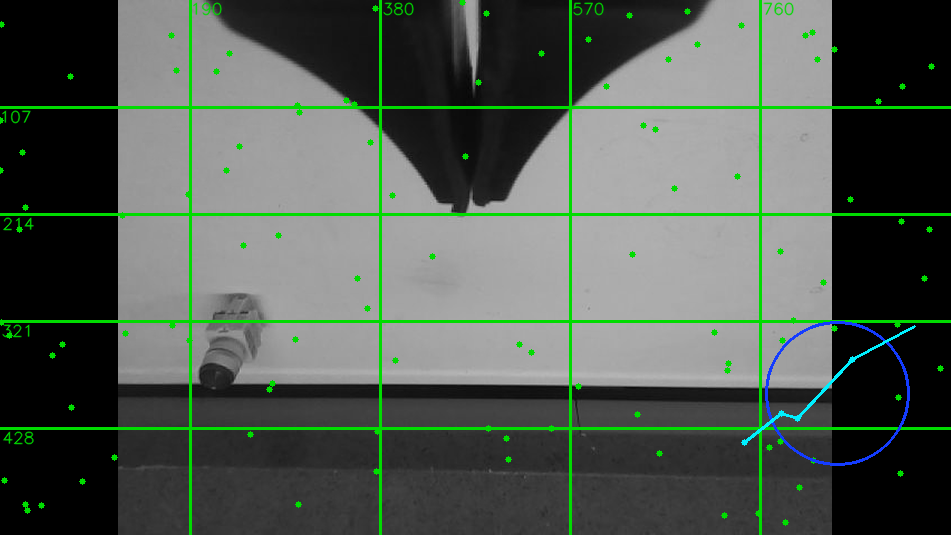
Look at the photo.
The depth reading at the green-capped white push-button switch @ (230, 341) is 43 centimetres.
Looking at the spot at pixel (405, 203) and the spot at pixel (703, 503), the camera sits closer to the spot at pixel (405, 203).
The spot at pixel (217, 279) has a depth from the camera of 45 centimetres.
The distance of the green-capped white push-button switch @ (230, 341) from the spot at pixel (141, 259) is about 10 centimetres.
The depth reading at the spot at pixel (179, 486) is 48 centimetres.
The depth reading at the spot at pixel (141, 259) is 44 centimetres.
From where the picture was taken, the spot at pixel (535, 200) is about 40 centimetres away.
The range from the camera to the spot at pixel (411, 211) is 41 centimetres.
